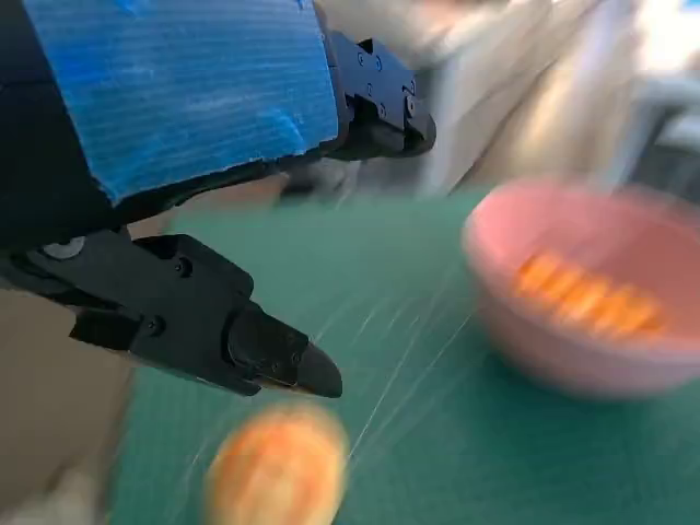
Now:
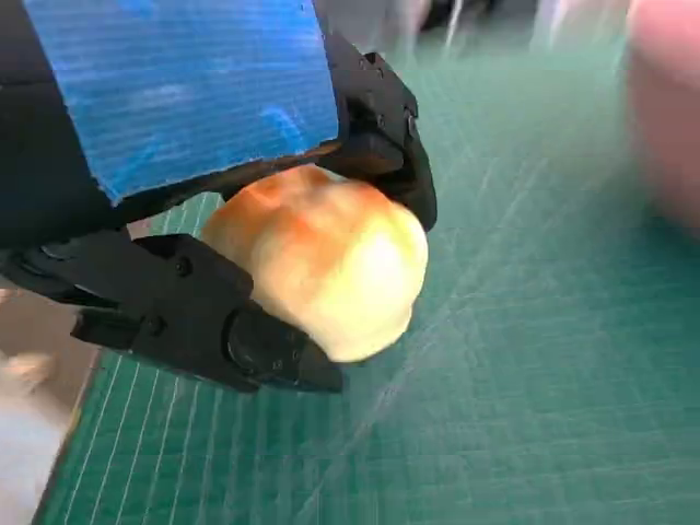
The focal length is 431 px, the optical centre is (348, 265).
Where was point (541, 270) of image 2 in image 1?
[416, 397]
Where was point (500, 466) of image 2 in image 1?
out of view
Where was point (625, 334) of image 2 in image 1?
[464, 440]
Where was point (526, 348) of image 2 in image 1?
[407, 454]
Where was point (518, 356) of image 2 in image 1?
[402, 459]
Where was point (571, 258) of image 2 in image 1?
[434, 387]
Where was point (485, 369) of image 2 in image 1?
[382, 470]
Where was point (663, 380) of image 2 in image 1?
[484, 469]
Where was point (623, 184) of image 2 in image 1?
[467, 329]
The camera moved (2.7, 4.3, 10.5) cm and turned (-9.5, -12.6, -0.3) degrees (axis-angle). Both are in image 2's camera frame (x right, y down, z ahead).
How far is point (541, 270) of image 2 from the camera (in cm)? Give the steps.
In image 1: (416, 397)
Lens distortion: small
Corrected for the turn = (416, 397) rotated by (9.5, 12.6, 0.3) degrees = (513, 328)
Disparity in y = 328 - 270 = 58 px
Pixels from centre = 328 - 265 = 63 px
Depth = (focal length * move down - pixels from centre * move ahead) / disparity = (431 * 4.3 - 63 * 10.5) / 58 = (1853.3 - 661.5) / 58 = 1191.8 / 58 = 20.5 cm
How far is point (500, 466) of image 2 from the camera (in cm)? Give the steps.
In image 1: out of view, so can't triangulate
Depth by eye: about 14.8 cm
